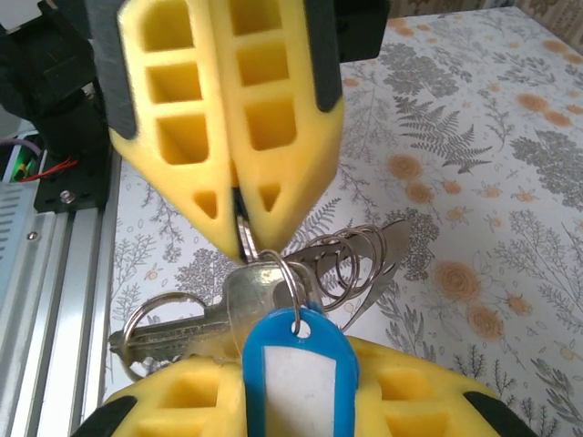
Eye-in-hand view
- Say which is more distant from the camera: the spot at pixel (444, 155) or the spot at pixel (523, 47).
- the spot at pixel (523, 47)
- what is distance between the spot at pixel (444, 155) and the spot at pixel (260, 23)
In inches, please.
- approx. 15.5 inches
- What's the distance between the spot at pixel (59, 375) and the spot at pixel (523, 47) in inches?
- approx. 29.7 inches
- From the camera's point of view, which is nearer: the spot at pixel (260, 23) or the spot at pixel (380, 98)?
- the spot at pixel (260, 23)
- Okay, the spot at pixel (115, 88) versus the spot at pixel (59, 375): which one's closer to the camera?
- the spot at pixel (115, 88)
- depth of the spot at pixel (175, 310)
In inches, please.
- approx. 12.1 inches
